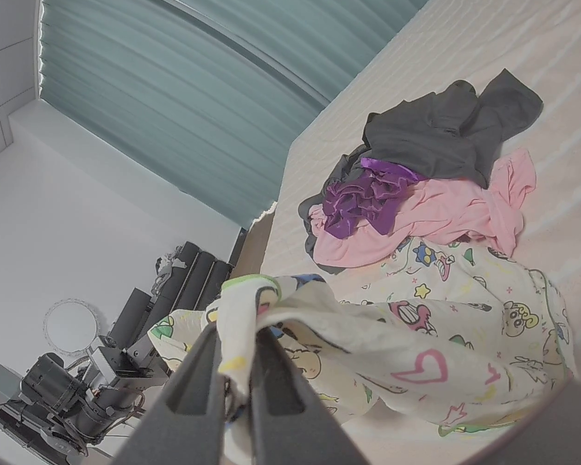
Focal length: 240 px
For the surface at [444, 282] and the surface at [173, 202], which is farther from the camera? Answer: Looks like the surface at [173, 202].
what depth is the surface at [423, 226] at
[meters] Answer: Somewhere near 0.39 m.
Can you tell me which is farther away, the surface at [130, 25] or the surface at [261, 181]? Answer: The surface at [261, 181] is deeper.
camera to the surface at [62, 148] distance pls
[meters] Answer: Depth: 1.53 m.
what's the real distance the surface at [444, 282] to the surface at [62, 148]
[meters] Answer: Just about 2.80 m.
